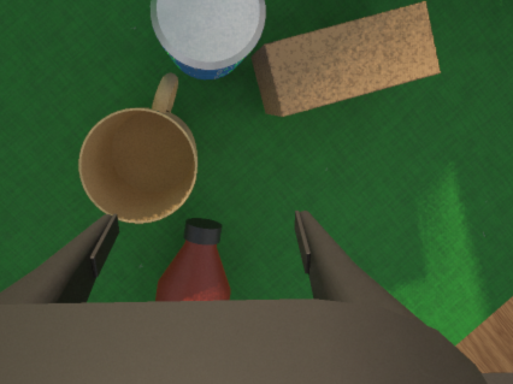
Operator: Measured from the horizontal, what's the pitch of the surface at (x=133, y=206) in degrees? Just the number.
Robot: 89
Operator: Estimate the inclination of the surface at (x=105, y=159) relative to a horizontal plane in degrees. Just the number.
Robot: 88
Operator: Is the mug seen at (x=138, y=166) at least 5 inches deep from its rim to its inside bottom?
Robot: No.
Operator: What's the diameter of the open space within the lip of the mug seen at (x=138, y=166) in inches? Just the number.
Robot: 3
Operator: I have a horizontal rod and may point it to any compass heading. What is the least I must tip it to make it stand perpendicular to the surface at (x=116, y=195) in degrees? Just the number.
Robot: 1
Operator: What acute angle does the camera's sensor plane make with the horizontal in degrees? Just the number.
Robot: 14
